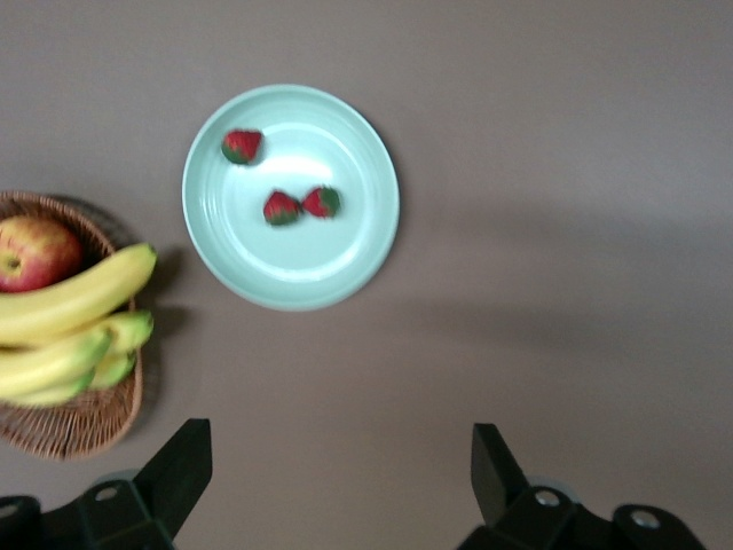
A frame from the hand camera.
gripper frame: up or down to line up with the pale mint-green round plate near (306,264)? up
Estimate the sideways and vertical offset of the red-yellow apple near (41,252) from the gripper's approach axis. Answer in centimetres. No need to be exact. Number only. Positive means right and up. -28, 7
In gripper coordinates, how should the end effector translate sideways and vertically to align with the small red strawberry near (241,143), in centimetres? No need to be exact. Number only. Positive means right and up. -10, 16
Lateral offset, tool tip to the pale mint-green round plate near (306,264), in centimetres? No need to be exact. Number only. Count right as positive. -5
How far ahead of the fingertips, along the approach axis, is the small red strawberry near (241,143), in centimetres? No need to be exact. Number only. 24
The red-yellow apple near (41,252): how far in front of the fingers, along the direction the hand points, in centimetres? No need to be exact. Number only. 23
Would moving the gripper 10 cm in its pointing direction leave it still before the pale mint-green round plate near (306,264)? yes
